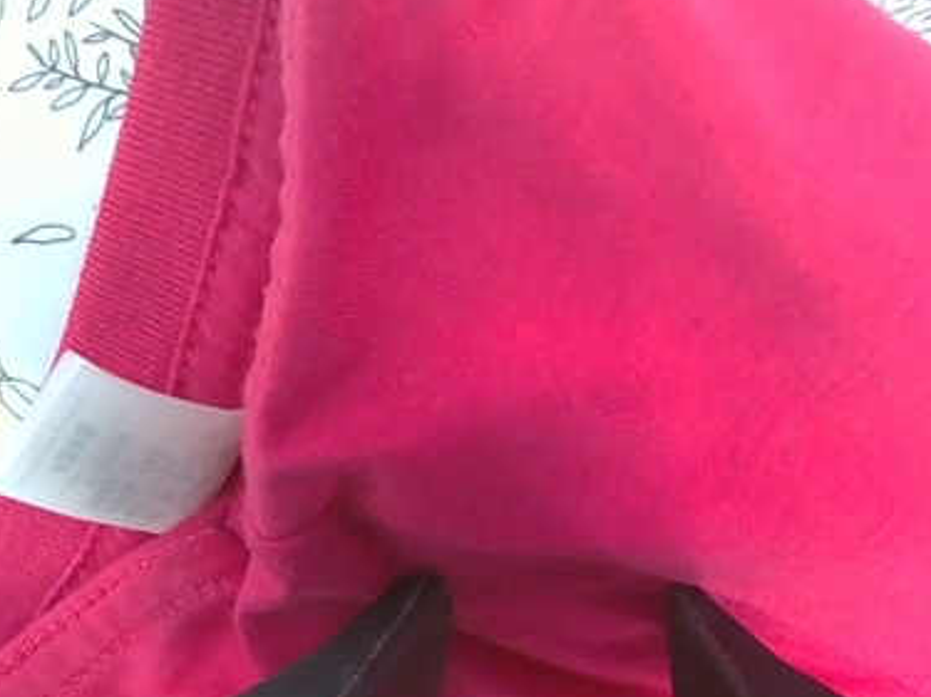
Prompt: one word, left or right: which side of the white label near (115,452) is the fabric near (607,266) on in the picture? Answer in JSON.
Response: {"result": "right"}

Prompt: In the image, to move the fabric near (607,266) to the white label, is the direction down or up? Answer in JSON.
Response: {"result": "down"}

